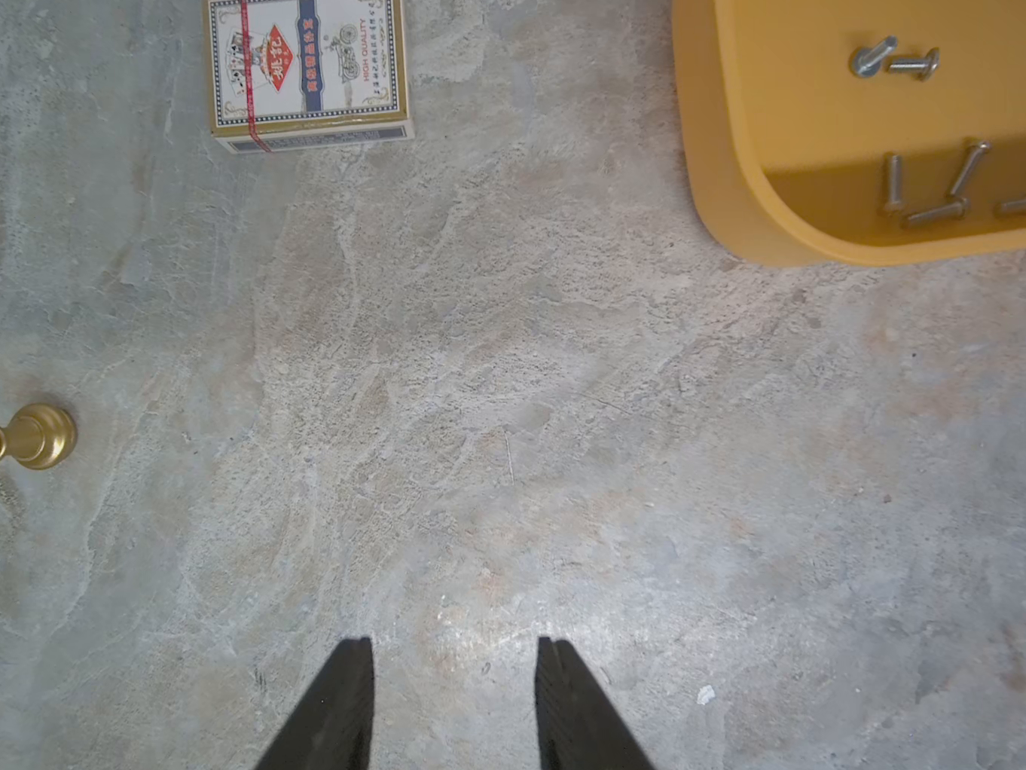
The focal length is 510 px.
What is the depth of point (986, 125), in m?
0.217
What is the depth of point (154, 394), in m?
0.240
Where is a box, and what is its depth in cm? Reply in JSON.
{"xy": [319, 60], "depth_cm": 21.6}
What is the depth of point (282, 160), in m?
0.236
